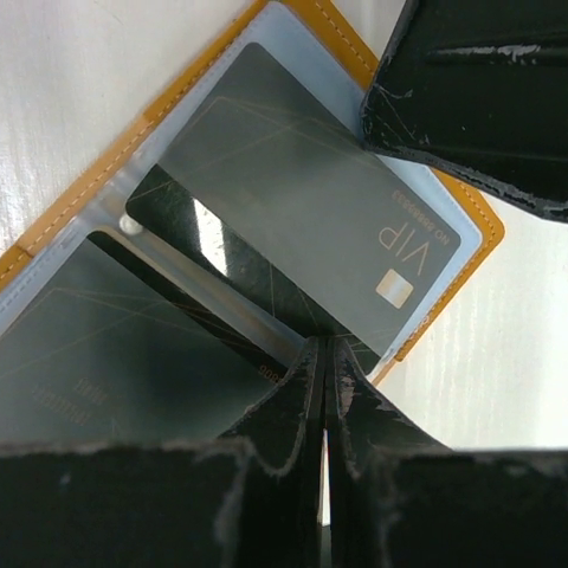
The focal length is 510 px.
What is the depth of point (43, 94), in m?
0.12
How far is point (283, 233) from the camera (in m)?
0.14
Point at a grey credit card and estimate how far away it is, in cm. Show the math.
Location: (264, 156)
Opposite edges: (204, 101), (424, 294)
Apparent size = sqrt((424 - 204)^2 + (294 - 101)^2) = 293 px
Real size ≈ 8.5 cm
Depth = focal length * real size / apparent size = 510 * 8.5 / 293 = 14.8 cm
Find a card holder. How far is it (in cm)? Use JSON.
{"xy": [239, 237], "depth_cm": 13.7}
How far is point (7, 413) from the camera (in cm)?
12.2
